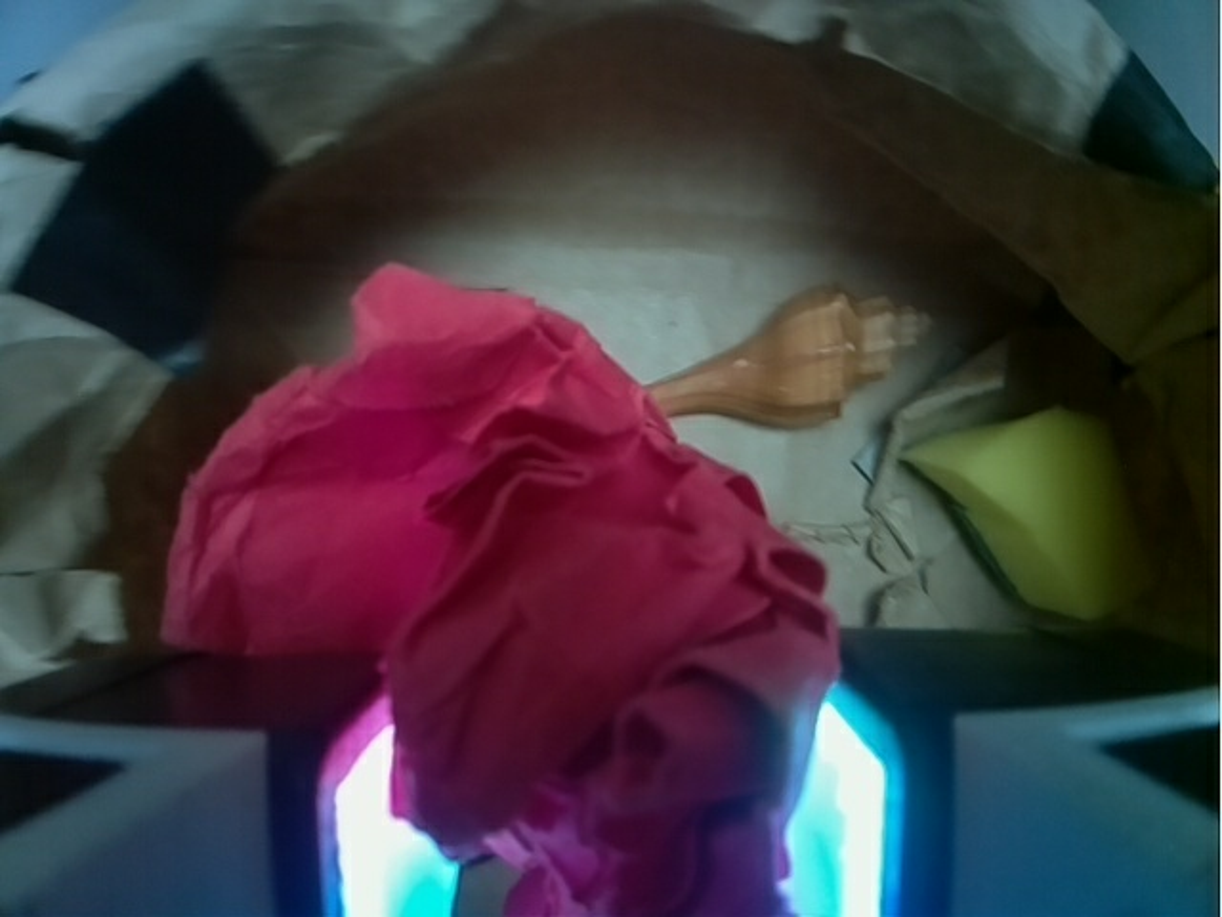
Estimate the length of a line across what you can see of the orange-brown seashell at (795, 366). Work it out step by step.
True span ≈ 3.1 cm
Opposite edges: (768, 321), (828, 421)
Span in the image = √((828 − 768)² + (421 − 321)²) = 117 px
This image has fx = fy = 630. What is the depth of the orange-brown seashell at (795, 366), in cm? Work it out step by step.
Depth = focal length × true span / span in the image = 630 × 3.1 / 117 = 16.7 cm
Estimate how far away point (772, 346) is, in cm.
16.5
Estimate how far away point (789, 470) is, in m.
0.18
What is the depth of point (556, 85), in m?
0.17
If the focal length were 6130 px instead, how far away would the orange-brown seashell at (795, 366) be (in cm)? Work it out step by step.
Depth = focal length × true span / span in the image = 6130 × 3.1 / 117 = 162.4 cm
